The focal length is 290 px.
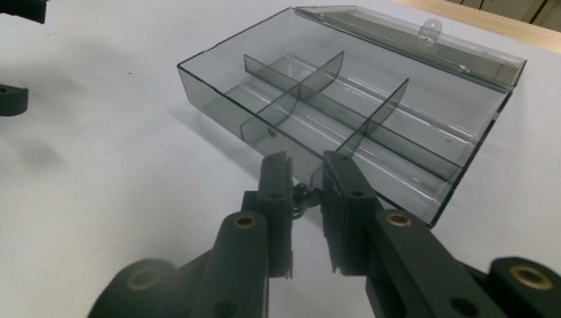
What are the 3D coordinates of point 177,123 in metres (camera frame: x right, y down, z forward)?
(-0.080, -0.027, 0.225)

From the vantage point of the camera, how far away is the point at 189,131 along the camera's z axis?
0.219 m

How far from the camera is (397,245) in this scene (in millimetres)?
60

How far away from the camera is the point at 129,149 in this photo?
209 millimetres

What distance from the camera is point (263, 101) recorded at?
0.239 m

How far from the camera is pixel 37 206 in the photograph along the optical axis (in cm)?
18.0

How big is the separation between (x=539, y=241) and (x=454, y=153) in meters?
0.068

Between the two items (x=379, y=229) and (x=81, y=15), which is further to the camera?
(x=81, y=15)

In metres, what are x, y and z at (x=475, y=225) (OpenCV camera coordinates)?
(0.115, 0.039, 0.167)

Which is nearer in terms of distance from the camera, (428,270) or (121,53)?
(428,270)

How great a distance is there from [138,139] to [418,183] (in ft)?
0.657

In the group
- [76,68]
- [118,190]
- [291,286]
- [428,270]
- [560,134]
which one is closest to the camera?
[428,270]

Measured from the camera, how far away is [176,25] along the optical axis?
324 millimetres

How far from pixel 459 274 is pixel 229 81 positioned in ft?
0.730

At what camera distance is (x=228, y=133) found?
0.713 ft

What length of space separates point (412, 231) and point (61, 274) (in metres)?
0.177

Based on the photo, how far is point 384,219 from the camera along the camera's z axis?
0.070m

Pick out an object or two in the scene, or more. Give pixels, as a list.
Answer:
- clear compartment box (218,78)
